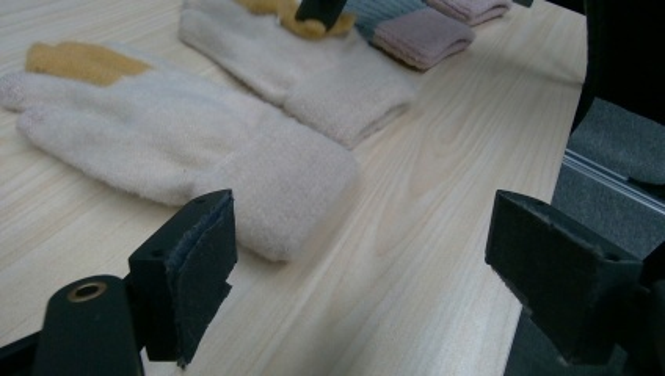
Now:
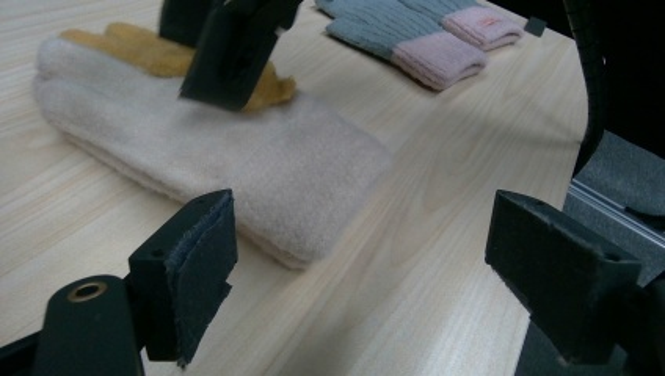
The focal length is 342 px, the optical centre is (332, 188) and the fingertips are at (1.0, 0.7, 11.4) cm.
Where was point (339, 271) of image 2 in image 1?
[322, 264]
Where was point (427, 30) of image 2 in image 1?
[410, 7]
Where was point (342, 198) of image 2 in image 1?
[319, 194]
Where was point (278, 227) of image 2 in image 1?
[253, 222]
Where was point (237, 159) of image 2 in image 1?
[215, 161]
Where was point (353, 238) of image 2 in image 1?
[337, 229]
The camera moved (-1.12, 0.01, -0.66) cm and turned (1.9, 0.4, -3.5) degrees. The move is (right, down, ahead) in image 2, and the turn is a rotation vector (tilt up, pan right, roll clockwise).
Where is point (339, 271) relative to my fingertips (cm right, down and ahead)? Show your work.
Same point in image 1: (322, 264)
Lens distortion: small
With the camera's turn undone = (322, 264) rotated by (-1.9, -0.4, 3.5) degrees = (315, 275)
Shift in x = 315 - 339 = -24 px
Pixels from centre = 315 - 332 = -17 px
Depth = (focal length * move right - pixels from centre * move ahead) / shift = (342 * (-1.12) - (-17) * (-0.66)) / (-24) = (-383.04 - 11.22) / (-24) = -394.26 / (-24) = 16.4 cm
Right of the camera = (x - centre x) * depth / focal length = (339 - 332) * 16.4 / 342 = 0.3 cm
Down from the camera = (y - centre y) * depth / focal length = (271 - 188) * 16.4 / 342 = 4.0 cm
Offset = (right, down, depth) - fingertips = (0.3, 4.0, 16.4) - (1.0, 0.7, 11.4) = (-0.7, 3.3, 5.0) cm
Between the fingers? no
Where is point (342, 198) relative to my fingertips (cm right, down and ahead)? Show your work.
Same point in image 1: (319, 194)
Lens distortion: small
With the camera's turn undone = (319, 194) rotated by (-1.9, -0.4, 3.5) degrees = (316, 204)
Shift in x = 316 - 342 = -26 px
Pixels from centre = 316 - 332 = -16 px
Depth = (focal length * move right - pixels from centre * move ahead) / shift = (342 * (-1.12) - (-16) * (-0.66)) / (-26) = (-383.04 - 10.56) / (-26) = -393.6 / (-26) = 15.1 cm
Right of the camera = (x - centre x) * depth / focal length = (342 - 332) * 15.1 / 342 = 0.4 cm
Down from the camera = (y - centre y) * depth / focal length = (198 - 188) * 15.1 / 342 = 0.4 cm
Offset = (right, down, depth) - fingertips = (0.4, 0.4, 15.1) - (1.0, 0.7, 11.4) = (-0.6, -0.3, 3.7) cm
Between the fingers? no
